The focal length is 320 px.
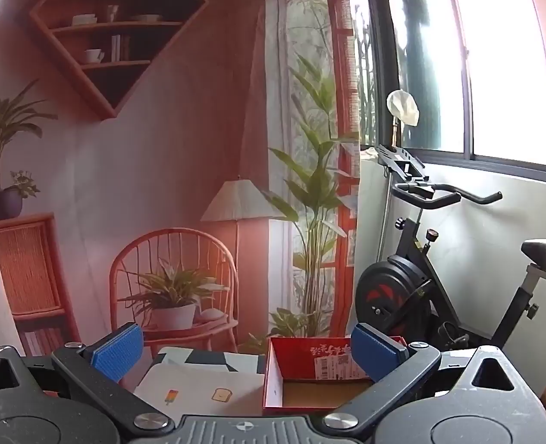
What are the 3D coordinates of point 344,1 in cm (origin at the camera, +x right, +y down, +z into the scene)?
(30.3, -88.0, 104.4)

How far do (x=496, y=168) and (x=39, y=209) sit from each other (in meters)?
1.758

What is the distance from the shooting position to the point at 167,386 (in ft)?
2.161

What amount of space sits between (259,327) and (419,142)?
4.459 feet

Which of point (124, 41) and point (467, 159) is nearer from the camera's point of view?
point (124, 41)

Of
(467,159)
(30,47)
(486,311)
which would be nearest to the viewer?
(30,47)

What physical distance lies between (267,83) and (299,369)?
82.6 cm

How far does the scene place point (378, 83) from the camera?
1.772 meters

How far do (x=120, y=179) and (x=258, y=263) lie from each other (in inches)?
20.31

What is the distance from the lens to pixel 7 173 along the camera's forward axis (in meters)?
0.645

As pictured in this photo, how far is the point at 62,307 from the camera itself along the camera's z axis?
0.775m

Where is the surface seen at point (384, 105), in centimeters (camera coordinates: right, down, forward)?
(67.0, -70.0, 176.5)

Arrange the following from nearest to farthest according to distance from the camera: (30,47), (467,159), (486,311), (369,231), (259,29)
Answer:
(30,47) < (259,29) < (486,311) < (467,159) < (369,231)

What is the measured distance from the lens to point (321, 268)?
1.176 m

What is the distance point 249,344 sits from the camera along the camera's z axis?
3.625ft

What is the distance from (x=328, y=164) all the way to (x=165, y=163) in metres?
0.558

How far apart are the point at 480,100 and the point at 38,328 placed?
6.759ft

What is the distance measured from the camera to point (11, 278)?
2.258ft

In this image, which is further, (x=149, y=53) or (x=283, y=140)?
(x=283, y=140)

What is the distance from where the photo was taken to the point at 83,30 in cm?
67.1

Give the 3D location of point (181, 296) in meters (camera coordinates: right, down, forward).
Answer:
(-0.283, 0.229, 0.955)

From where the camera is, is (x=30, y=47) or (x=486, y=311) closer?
(x=30, y=47)

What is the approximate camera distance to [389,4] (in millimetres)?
1615
